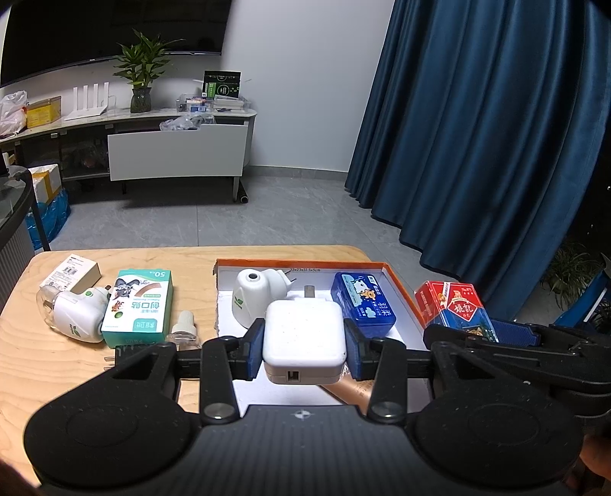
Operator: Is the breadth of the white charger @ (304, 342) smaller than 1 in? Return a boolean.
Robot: False
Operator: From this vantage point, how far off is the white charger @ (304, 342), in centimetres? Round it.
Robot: I'd estimate 13 cm.
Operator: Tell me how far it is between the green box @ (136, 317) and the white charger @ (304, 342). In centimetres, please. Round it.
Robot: 21 cm or so.
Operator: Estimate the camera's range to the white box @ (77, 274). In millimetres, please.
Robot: I'd say 274 mm.
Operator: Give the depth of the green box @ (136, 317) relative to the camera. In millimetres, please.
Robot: That's 248 mm.
